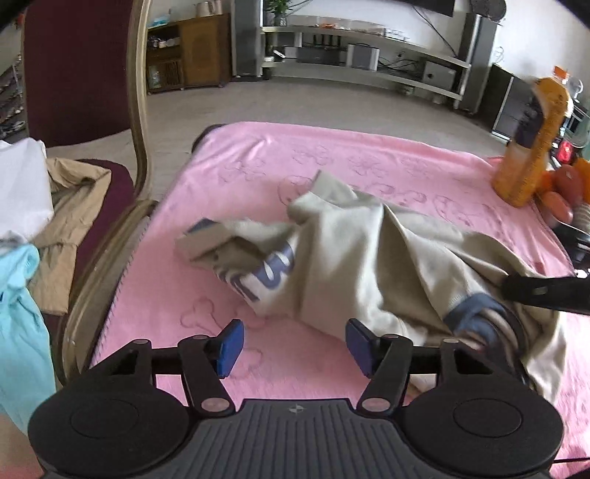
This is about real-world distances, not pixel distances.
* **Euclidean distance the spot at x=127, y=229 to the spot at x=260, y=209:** 181 millimeters
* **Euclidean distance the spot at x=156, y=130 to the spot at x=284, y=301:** 1591 millimeters
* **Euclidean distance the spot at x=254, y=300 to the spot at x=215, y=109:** 1688 millimeters
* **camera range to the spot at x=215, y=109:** 1510 millimeters
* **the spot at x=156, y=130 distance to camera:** 1345 millimeters
